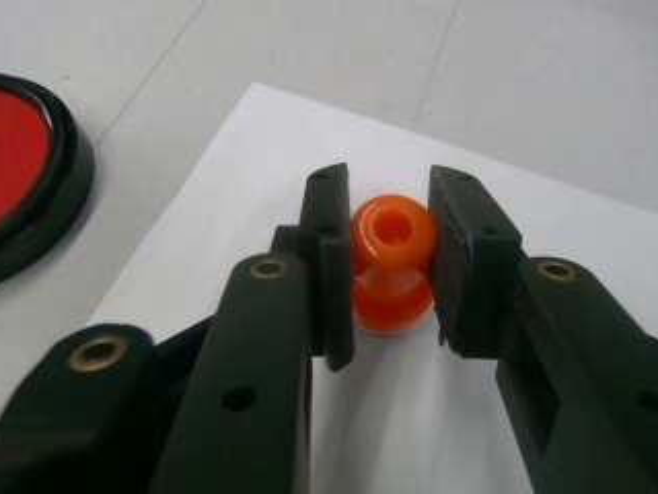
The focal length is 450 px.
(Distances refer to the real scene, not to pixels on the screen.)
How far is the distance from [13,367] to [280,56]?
0.123 metres

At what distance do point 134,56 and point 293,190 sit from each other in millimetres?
80

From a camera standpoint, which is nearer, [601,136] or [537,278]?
[537,278]

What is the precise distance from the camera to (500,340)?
0.082 metres

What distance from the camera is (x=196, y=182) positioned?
0.136 metres

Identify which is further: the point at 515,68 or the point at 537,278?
the point at 515,68

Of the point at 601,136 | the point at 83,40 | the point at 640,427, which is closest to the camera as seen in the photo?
the point at 640,427

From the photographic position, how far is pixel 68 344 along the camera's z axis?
6.0cm

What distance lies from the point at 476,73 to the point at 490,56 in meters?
0.011

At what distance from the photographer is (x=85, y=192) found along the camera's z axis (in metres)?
0.133

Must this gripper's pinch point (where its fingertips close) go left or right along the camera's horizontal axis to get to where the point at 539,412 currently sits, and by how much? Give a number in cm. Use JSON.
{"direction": "right", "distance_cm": 2.2}

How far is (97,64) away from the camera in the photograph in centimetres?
15.9

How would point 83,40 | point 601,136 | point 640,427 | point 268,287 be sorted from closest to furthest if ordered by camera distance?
point 640,427 → point 268,287 → point 601,136 → point 83,40

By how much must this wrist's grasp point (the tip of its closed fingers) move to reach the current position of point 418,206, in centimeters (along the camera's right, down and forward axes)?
(0.8, -0.4, -0.8)

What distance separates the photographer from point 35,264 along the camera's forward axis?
12.6 centimetres

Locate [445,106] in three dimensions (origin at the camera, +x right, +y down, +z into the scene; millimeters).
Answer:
(39, -48, 148)

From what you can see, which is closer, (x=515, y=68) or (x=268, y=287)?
(x=268, y=287)

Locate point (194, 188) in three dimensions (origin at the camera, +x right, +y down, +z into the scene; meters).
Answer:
(-0.040, -0.017, 0.135)

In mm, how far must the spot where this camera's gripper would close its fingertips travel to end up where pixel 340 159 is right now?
40

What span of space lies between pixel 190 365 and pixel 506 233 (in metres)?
0.058

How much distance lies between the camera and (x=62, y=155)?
12.7 centimetres

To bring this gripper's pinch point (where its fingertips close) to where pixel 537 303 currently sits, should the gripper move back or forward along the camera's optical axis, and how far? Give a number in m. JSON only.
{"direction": "back", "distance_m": 0.041}

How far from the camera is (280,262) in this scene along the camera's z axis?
76 millimetres

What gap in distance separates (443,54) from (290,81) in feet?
0.184

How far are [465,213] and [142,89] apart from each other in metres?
0.121

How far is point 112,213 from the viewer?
132 mm

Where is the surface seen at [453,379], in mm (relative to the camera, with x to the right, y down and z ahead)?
(31, 33, 109)
